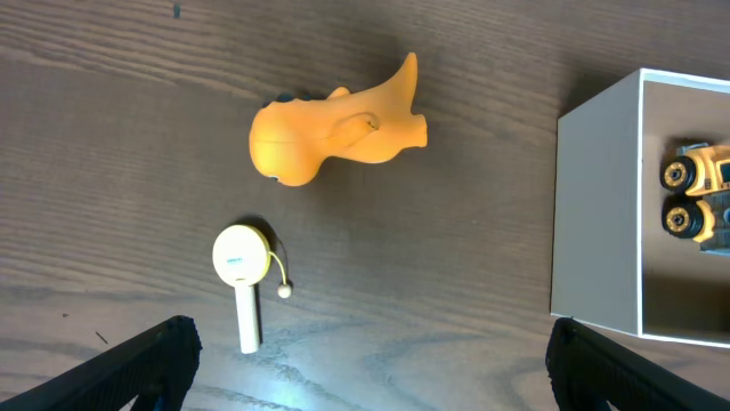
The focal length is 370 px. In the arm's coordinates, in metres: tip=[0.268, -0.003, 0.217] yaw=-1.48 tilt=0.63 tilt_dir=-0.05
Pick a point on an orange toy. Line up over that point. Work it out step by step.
Orange toy: pixel (361, 126)
Where the gripper would land: (339, 288)
Gap right in the picture ≈ 0.011 m
Gap up in the picture ≈ 0.116 m
Picture right, in the arm's axes = (cos(yaw), sin(yaw)) = (cos(-1.48), sin(-1.48)) = (0.091, -0.996)
Picture up, in the arm's axes = (-sin(yaw), cos(yaw)) = (0.996, 0.091)
Move = gap right · picture right + gap up · picture up = 0.011 · (0.091, -0.996) + 0.116 · (0.996, 0.091) = (0.117, 0.000) m
Goal = tip + move = (0.268, -0.003) + (0.117, 0.000) = (0.385, -0.003) m
Length of the move = √(0.117² + 0.000²) = 0.117 m
Lined up before the move (within 0.02 m)? 0.117 ≥ 0.02, so no
